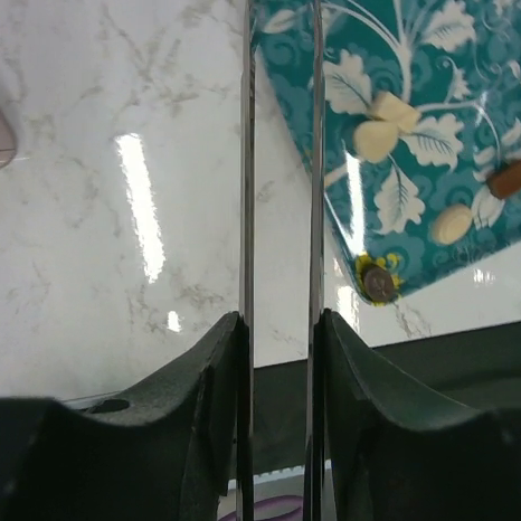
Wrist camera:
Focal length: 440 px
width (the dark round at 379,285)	1.0 in
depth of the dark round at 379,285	14.7 in
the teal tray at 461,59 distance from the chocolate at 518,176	4.2 in
